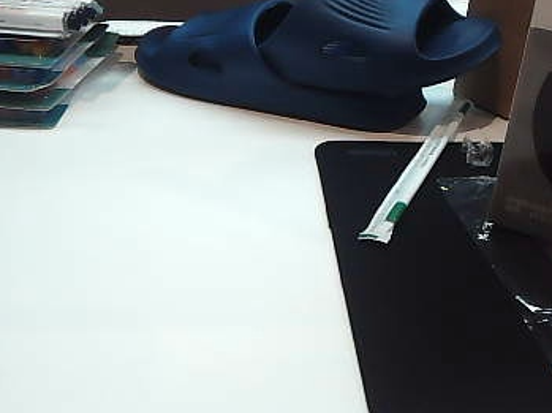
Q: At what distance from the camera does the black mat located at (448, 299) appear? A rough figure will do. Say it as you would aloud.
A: thirty-eight centimetres
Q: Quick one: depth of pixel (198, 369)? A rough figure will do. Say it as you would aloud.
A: thirty-four centimetres
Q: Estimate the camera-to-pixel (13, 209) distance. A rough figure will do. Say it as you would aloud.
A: forty-six centimetres
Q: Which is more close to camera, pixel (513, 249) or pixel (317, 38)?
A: pixel (513, 249)
